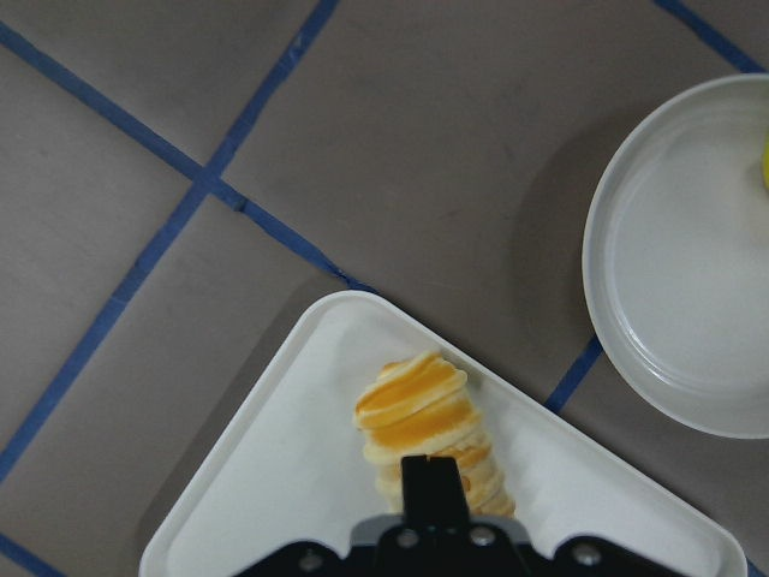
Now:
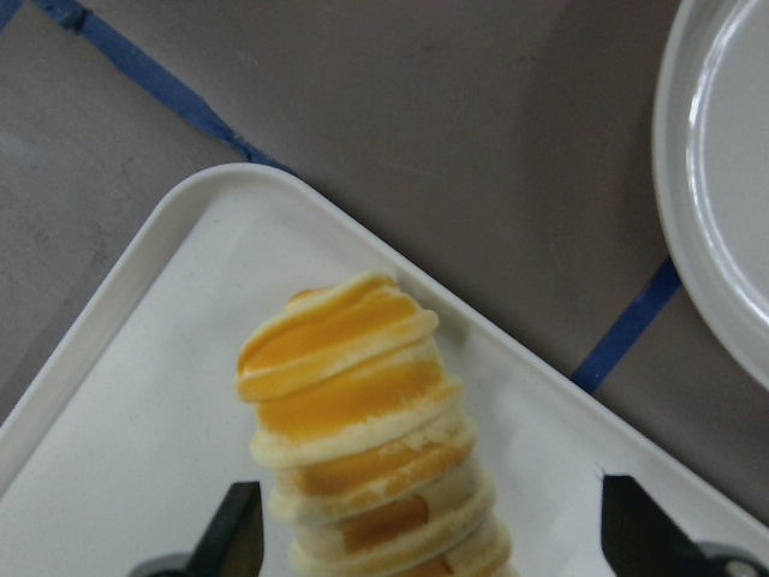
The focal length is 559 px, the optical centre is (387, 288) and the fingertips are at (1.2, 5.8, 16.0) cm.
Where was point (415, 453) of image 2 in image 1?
[461, 453]
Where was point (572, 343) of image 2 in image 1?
[544, 383]
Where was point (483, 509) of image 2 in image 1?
[499, 482]
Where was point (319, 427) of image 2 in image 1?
[409, 441]
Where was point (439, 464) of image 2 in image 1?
[474, 458]
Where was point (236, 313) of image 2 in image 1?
[343, 376]
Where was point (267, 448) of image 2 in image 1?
[377, 454]
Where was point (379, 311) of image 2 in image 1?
[436, 374]
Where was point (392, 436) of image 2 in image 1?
[448, 444]
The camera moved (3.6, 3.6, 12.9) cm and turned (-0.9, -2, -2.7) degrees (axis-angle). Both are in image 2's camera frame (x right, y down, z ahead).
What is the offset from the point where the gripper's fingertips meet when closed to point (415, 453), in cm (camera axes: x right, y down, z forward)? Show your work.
Same point in image 1: (461, 453)
Lens distortion: small
Without the rotation = (461, 453) rotated by (0.9, 2, 2.7) degrees = (473, 448)
Shift in x = 473 − 415 = 58 px
Pixels from centre = 473 − 387 = 86 px
Depth = (focal length × move right − pixels from centre × move ahead) / shift = (559 × 3.6 − 86 × 12.9) / 58 = (2012.4 − 1109.4) / 58 = 903 / 58 = 15.6 cm
Right of the camera = (x − centre x) × depth / focal length = (415 − 387) × 15.6 / 559 = 0.8 cm
Down from the camera = (y − centre y) × depth / focal length = (453 − 288) × 15.6 / 559 = 4.6 cm
From the fingertips = (right, down, depth) − fingertips = (0.8, 4.6, 15.6) − (1.2, 5.8, 16.0) = (-0.4, -1.2, -0.4) cm
Between the fingers? maybe
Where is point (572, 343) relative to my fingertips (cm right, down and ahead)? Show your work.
Same point in image 1: (544, 383)
Lens distortion: small
Without the rotation = (544, 383) rotated by (0.9, 2, 2.7) degrees = (560, 383)
Shift in y = 383 − 343 = 40 px
Pixels from centre = 383 − 288 = 95 px
Depth = (focal length × move down − pixels from centre × move ahead) / shift = (559 × 3.6 − 95 × 12.9) / 40 = (2012.4 − 1225.5) / 40 = 786.9 / 40 = 19.7 cm
Right of the camera = (x − centre x) × depth / focal length = (572 − 387) × 19.7 / 559 = 6.5 cm
Down from the camera = (y − centre y) × depth / focal length = (343 − 288) × 19.7 / 559 = 1.9 cm
From the fingertips = (right, down, depth) − fingertips = (6.5, 1.9, 19.7) − (1.2, 5.8, 16.0) = (5.3, -3.9, 3.7) cm
Between the fingers? no
